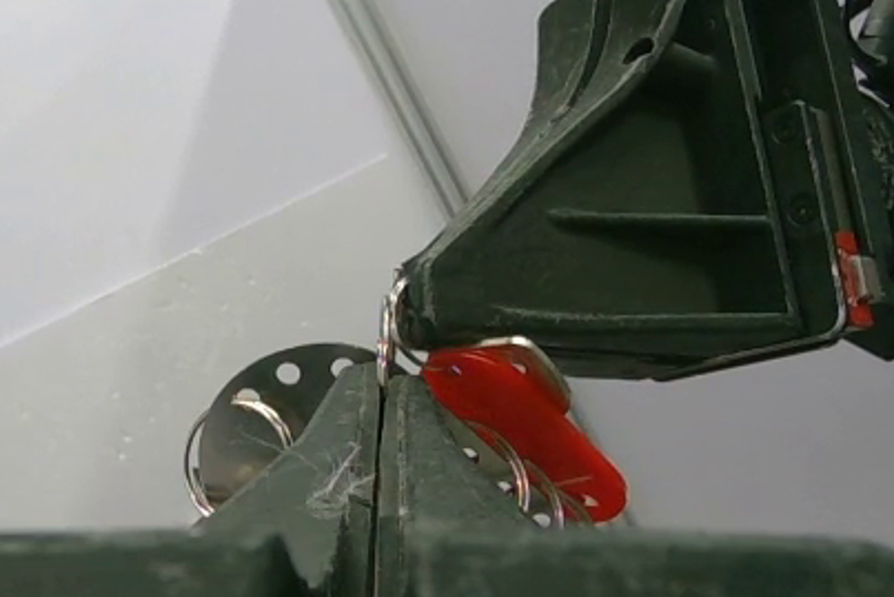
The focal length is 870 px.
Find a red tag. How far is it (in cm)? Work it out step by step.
Pixel: (493, 391)
Endpoints: (515, 447), (559, 389)
Span in pixels = sqrt((559 - 515)**2 + (447 - 389)**2) = 73 px
Real span ~ 1.2 cm
Depth = focal length * real span / span in pixels = 870 * 1.2 / 73 = 14.3 cm
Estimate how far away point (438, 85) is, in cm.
92.7
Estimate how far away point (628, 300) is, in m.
0.165
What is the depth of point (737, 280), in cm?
17.7
